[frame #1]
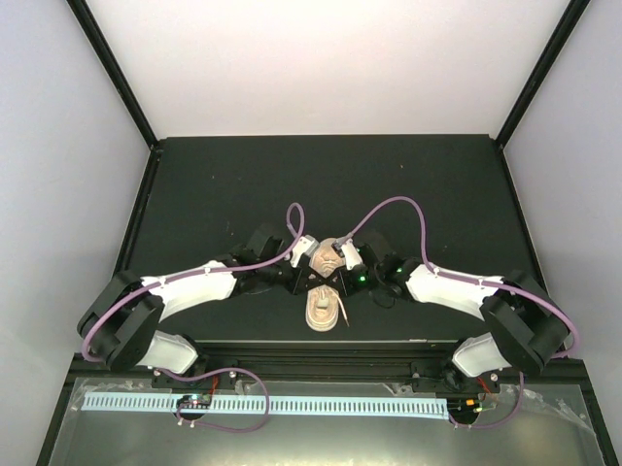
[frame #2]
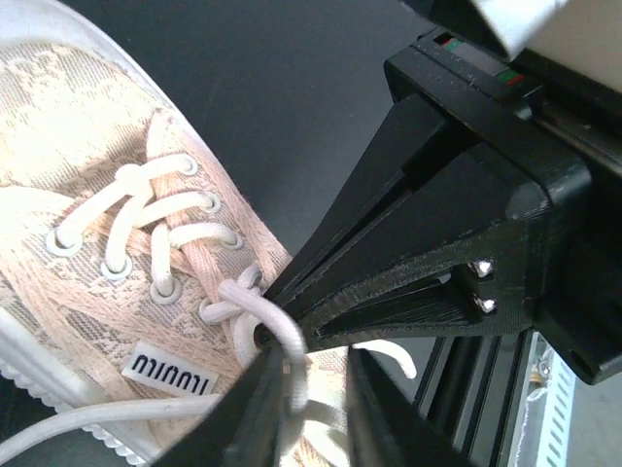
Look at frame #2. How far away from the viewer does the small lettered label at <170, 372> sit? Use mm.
Somewhere near 106 mm.
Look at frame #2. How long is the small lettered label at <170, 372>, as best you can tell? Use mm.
24 mm.
